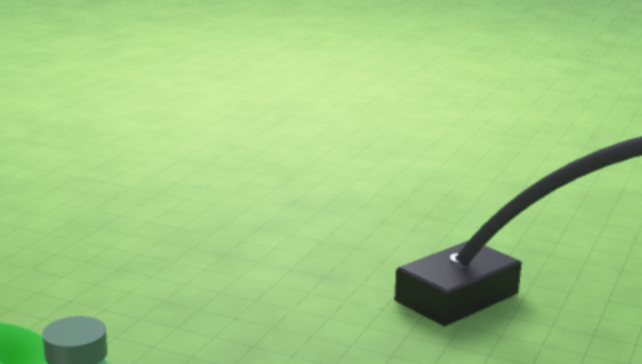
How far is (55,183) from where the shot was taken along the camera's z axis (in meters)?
1.13

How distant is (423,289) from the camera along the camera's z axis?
33.61 inches

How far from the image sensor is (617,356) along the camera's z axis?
2.643ft

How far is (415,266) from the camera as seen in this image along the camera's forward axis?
2.865 ft

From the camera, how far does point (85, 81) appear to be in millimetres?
1512
